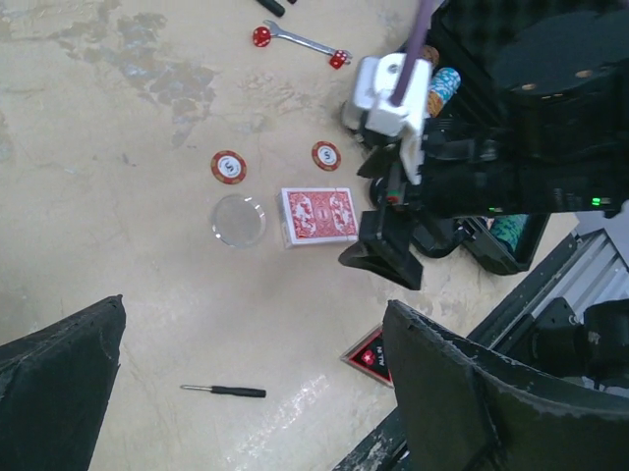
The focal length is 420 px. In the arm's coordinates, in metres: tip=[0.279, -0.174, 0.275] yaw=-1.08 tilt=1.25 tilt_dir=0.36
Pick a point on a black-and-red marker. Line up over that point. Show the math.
Black-and-red marker: at (371, 356)
Going straight down, the gripper lands at: (157, 368)
Gap right in the image ≈ 0.225 m
Gap up in the image ≈ 0.020 m
Image right, in the arm's axes = (cos(yaw), sin(yaw)) = (cos(-1.08), sin(-1.08)) = (0.471, -0.882)
Image up, in the arm's axes = (-sin(yaw), cos(yaw)) = (0.882, 0.471)
Move = gap right · image right + gap up · image up = 0.225 · (0.471, -0.882) + 0.020 · (0.882, 0.471) = (0.124, -0.189) m
Goal = tip + move = (0.279, -0.174) + (0.124, -0.189) = (0.403, -0.363) m
Distance to move = √(0.124² + (-0.189)²) = 0.226 m
Lined up before moving (within 0.02 m)? 0.226 ≥ 0.02, so no
